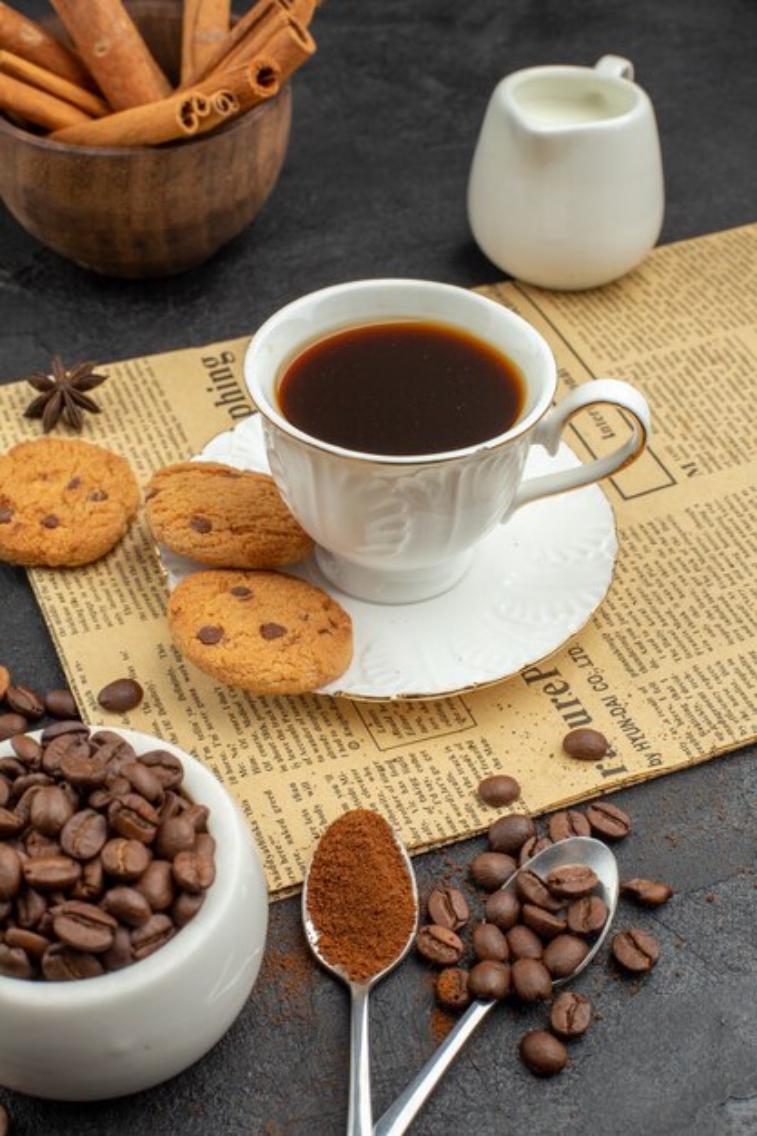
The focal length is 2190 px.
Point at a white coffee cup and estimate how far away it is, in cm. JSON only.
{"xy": [420, 490], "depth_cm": 61.2}
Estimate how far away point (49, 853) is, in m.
0.528
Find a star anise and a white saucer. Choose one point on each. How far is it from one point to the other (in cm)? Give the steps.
Star anise: pixel (64, 394), depth ≈ 72.7 cm
White saucer: pixel (480, 608), depth ≈ 65.1 cm
Gap across the image ≈ 15.2 cm
Depth gap = 72.7 - 65.1 = 7.6 cm
Total distance = sqrt(gap across the image^2 + depth gap^2) = sqrt(15.2^2 + 7.6^2) = 17.0 cm
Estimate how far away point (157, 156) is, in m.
0.730
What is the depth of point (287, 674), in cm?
61.4
